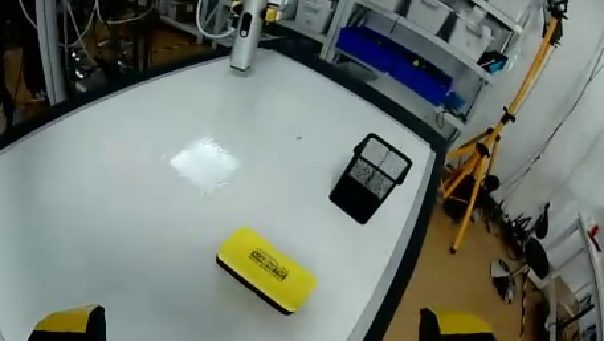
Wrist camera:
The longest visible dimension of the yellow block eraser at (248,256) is 11 cm.
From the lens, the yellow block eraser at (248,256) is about 30 cm away.
